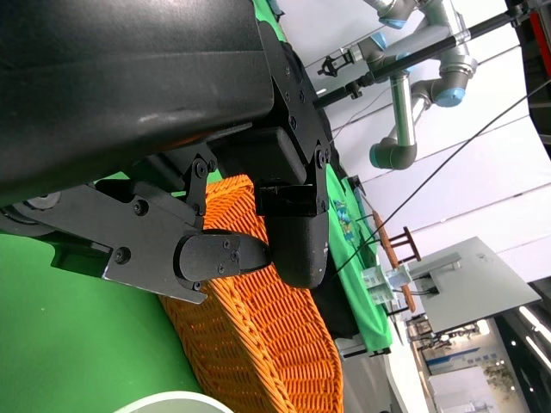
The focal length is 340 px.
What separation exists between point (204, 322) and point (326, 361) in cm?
22.1

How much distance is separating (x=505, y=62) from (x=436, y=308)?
1.248 metres

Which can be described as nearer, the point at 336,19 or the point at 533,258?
the point at 336,19

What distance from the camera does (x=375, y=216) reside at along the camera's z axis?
3.950ft

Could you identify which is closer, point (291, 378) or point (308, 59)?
point (291, 378)

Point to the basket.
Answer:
(259, 336)

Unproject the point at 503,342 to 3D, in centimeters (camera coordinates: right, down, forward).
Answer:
(283.6, 172.5, 426.8)

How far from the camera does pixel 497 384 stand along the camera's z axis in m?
4.305

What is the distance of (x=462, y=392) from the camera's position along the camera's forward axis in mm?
4415

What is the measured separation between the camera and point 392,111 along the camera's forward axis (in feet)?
5.839

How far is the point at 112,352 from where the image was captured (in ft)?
0.832

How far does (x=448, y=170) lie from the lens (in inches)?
72.41

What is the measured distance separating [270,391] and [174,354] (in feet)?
0.330

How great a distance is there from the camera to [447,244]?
1.927 m

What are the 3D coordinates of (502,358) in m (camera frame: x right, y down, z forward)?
(2.836, 1.941, 4.284)

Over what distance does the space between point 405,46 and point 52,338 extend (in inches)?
63.37

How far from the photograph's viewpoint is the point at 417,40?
1449 millimetres

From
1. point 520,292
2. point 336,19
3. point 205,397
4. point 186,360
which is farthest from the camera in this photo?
point 336,19
